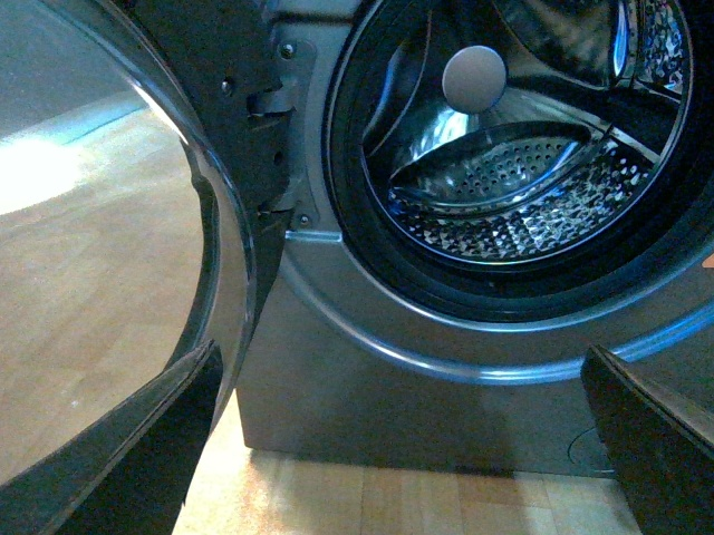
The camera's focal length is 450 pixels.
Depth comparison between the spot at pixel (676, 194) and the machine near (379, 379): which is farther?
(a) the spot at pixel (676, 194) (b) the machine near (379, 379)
b

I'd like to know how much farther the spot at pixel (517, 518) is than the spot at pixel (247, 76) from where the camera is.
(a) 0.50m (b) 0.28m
b

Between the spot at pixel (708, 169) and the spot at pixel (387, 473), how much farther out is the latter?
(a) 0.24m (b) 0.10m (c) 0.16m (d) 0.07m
a

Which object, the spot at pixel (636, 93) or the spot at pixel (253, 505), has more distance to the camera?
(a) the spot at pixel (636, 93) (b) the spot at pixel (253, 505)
a

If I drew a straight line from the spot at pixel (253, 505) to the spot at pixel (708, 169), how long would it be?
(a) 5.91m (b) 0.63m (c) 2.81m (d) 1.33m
b

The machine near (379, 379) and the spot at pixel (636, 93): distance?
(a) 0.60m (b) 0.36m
a

